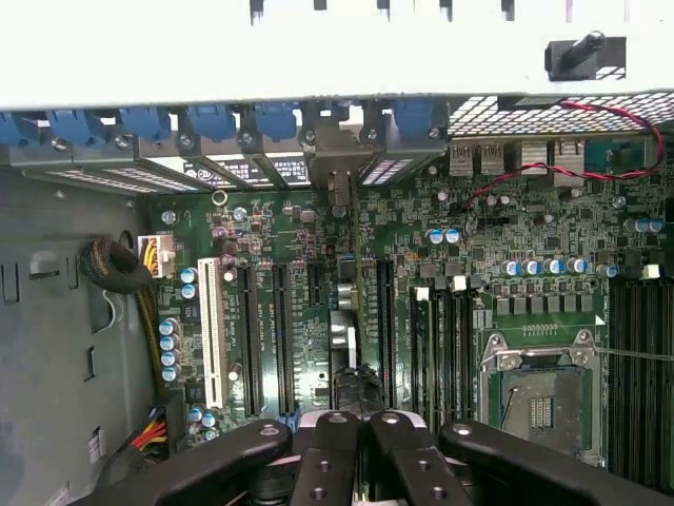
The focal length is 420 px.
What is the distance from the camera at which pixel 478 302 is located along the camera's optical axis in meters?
0.251

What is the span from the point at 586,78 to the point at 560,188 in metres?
0.169

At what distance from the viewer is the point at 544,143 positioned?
0.219 metres

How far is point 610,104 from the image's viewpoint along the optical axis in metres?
0.142

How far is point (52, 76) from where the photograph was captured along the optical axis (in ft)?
0.307

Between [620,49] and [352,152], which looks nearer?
[620,49]

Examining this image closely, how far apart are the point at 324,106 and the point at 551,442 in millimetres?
247

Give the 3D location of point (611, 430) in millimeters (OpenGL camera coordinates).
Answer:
(172, -108, -257)

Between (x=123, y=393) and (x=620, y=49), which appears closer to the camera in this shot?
(x=620, y=49)

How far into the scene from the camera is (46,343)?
160 millimetres

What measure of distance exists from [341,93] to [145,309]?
19.1cm

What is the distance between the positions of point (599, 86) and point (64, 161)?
0.516 feet

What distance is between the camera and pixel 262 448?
9.3 centimetres

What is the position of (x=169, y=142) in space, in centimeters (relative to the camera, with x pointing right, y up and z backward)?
(-5.5, 3.8, -13.5)

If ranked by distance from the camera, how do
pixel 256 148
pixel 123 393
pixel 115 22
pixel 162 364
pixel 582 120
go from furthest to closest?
pixel 162 364 > pixel 123 393 > pixel 582 120 > pixel 256 148 > pixel 115 22

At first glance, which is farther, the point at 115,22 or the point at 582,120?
the point at 582,120

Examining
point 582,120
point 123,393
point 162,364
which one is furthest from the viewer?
point 162,364

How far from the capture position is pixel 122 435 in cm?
21.3

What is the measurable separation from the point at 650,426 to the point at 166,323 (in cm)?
30.3

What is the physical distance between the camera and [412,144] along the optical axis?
0.446 ft

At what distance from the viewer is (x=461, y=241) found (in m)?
0.249

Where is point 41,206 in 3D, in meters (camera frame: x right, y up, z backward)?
(-0.114, 0.020, -0.158)

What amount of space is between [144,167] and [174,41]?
0.069m
